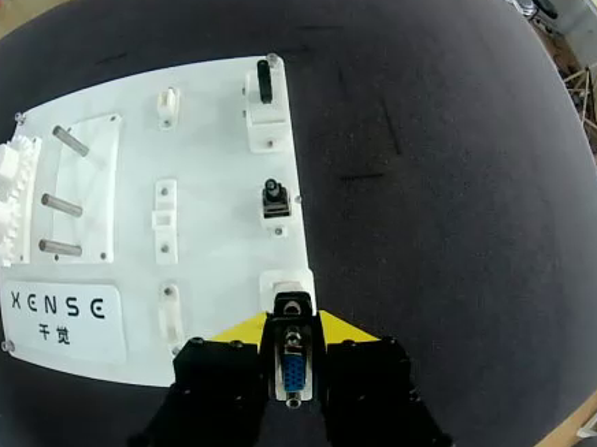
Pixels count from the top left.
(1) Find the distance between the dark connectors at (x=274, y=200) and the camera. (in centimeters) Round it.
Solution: 17
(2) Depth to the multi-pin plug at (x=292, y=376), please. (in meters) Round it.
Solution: 0.10
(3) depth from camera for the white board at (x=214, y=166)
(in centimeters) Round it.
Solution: 20
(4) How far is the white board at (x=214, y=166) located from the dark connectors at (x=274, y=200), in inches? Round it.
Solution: 2
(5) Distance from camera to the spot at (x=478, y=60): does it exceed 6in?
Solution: yep
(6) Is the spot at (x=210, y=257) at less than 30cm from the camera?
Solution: yep
